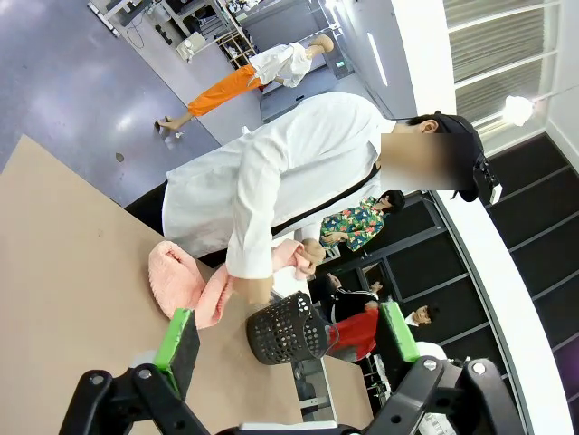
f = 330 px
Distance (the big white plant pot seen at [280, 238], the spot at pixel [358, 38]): no big white plant pot in view
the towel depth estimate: 0.7m
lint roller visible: no
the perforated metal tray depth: not in view
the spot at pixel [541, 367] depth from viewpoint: 3.0m
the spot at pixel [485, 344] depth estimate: 3.6m
